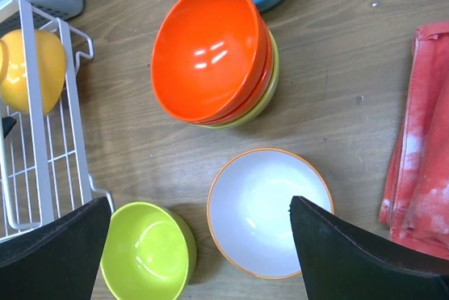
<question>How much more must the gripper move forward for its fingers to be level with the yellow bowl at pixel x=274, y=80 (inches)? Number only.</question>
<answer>5.8</answer>
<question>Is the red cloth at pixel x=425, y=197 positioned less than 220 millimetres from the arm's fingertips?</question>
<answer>yes</answer>
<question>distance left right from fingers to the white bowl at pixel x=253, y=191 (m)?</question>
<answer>right 0.049</answer>
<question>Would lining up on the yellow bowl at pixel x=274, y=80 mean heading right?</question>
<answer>yes</answer>
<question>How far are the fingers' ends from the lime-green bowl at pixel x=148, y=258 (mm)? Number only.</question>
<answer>255</answer>
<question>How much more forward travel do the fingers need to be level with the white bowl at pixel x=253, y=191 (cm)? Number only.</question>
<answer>10.2</answer>
